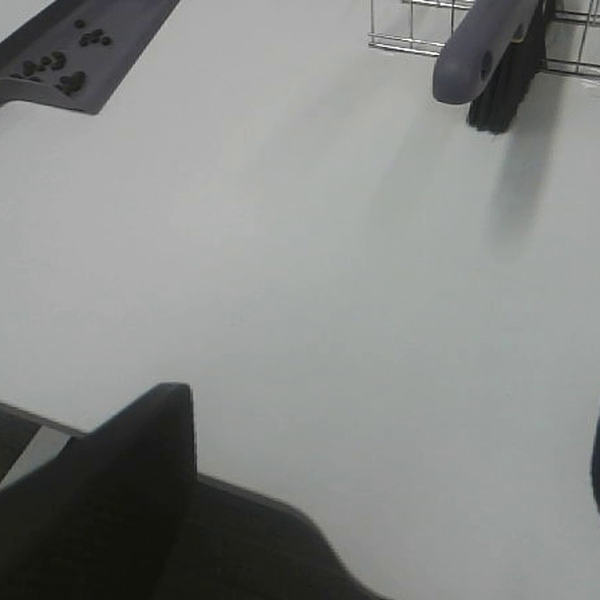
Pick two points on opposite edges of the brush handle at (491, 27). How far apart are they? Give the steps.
True span ≈ 2.9 cm
Endpoints: (469, 12), (511, 41)
Span in pixels = √((511 − 469)² + (41 − 12)²) = 51 px
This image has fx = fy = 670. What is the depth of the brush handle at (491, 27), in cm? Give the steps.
Depth = focal length × true span / span in pixels = 670 × 2.9 / 51 = 38.1 cm
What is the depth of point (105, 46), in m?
0.605
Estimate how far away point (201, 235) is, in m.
0.456
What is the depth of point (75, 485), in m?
0.082
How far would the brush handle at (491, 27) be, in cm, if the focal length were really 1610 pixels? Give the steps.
Depth = focal length × true span / span in pixels = 1610 × 2.9 / 51 = 91.5 cm
